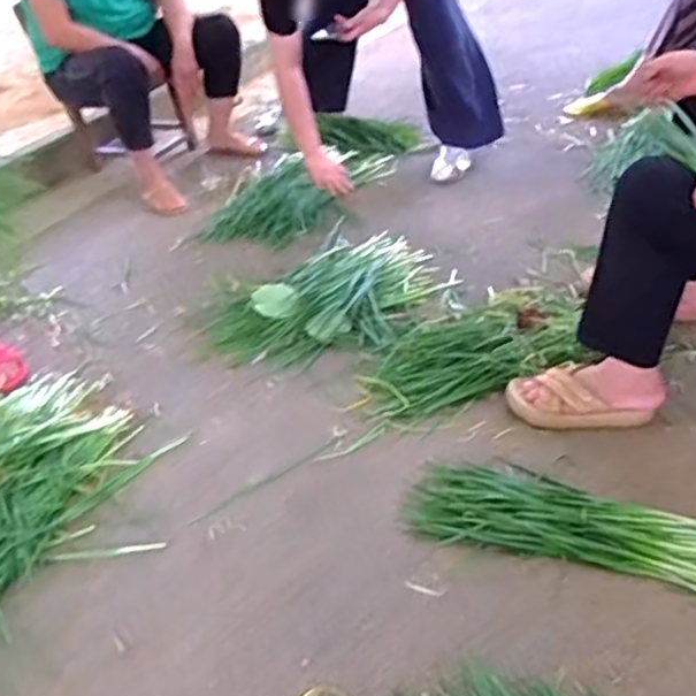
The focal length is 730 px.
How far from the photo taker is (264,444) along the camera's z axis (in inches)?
51.44

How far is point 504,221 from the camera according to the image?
1.864 meters

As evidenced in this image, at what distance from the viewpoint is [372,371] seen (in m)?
1.414

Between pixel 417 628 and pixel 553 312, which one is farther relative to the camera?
pixel 553 312

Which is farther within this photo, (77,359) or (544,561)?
(77,359)

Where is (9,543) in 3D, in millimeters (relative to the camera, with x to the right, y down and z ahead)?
(-537, 310, 1157)

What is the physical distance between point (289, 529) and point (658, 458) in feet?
2.000

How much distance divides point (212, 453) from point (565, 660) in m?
0.670

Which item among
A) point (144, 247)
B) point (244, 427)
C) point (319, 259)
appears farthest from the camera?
point (144, 247)

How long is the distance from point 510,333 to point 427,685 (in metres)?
0.664

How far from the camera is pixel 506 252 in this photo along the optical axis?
1.736m

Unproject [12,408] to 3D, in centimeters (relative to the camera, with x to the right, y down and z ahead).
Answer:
(-64.7, 11.7, 139.9)

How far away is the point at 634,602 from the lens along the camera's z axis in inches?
38.80

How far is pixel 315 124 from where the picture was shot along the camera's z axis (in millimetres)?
2092

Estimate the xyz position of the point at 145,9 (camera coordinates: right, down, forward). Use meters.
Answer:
(-0.630, -1.052, 2.245)

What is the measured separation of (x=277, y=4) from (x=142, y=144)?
1.963ft

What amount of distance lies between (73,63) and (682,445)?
6.149ft

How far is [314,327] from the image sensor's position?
1.521m

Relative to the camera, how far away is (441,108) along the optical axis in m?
2.096

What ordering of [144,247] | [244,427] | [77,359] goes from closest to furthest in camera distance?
[244,427] → [77,359] → [144,247]

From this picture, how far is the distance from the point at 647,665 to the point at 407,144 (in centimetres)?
171.5

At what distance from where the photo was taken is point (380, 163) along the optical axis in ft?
7.353

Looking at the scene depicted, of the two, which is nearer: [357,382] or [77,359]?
[357,382]
